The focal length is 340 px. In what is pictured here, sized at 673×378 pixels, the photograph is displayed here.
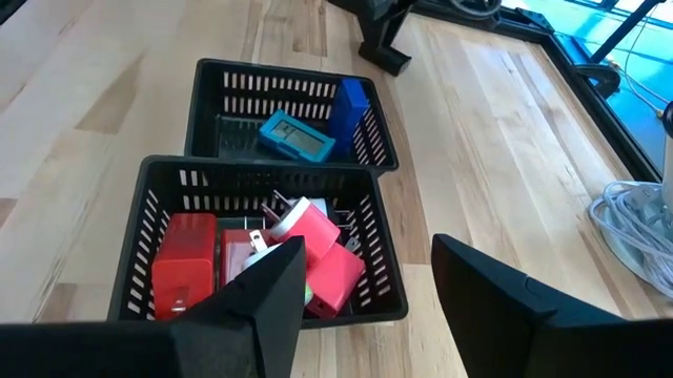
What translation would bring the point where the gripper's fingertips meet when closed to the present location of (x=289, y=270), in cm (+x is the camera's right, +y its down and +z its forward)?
(-2.3, 0.1, -2.8)

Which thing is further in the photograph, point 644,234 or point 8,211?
point 644,234

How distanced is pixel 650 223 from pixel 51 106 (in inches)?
22.05

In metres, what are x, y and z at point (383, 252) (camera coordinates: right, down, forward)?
(0.026, 0.041, 0.221)

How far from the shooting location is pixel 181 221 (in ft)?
0.653

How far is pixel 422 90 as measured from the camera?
1.405 feet

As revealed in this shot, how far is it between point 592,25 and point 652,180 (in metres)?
3.733

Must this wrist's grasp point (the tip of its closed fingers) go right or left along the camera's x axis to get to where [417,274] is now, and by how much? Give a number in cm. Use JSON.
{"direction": "right", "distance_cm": 4.9}

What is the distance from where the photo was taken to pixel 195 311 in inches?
2.39

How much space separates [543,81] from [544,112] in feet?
0.292

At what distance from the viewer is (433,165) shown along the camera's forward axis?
0.353 meters

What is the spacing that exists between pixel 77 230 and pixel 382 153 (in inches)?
8.80

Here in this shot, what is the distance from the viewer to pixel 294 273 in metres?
0.086

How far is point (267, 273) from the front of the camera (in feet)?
0.252

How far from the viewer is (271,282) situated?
0.236 feet

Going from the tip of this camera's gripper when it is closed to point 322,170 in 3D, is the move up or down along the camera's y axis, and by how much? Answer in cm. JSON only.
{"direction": "up", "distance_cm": 3.1}

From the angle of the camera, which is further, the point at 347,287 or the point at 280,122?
the point at 280,122

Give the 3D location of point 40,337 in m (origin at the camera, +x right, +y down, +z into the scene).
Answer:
(-0.031, 0.015, 0.035)

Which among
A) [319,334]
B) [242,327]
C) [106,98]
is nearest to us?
[242,327]

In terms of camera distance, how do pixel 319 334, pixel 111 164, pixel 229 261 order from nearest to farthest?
pixel 229 261, pixel 319 334, pixel 111 164

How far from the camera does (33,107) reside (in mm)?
269

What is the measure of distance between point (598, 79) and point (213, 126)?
583mm

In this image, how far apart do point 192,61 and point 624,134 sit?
1.824 ft

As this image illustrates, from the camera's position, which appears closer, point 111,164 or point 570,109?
point 111,164

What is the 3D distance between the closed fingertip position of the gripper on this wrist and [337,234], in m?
0.109

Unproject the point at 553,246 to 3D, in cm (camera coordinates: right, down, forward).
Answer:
(20.5, 5.6, 33.0)

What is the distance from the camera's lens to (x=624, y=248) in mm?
336
